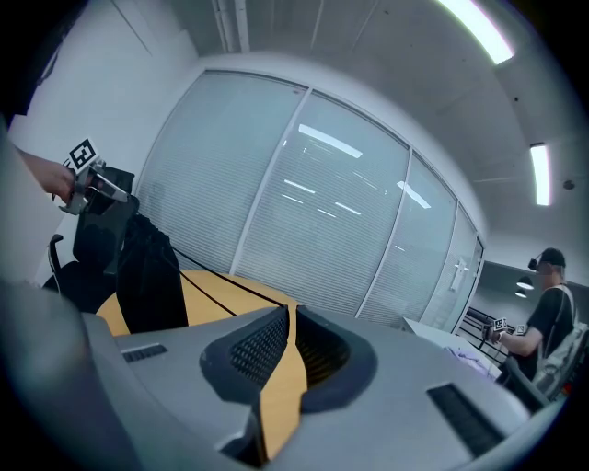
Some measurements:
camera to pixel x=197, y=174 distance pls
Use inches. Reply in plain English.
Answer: The range from the camera to pixel x=197, y=174 is 33.3in.
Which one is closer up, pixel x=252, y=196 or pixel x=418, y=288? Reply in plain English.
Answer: Of pixel x=252, y=196 and pixel x=418, y=288, the camera is closer to pixel x=252, y=196.
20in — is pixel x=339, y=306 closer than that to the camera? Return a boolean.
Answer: false
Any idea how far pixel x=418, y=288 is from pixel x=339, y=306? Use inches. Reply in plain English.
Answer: A straight line from pixel x=418, y=288 to pixel x=339, y=306 would be 39.5in long.
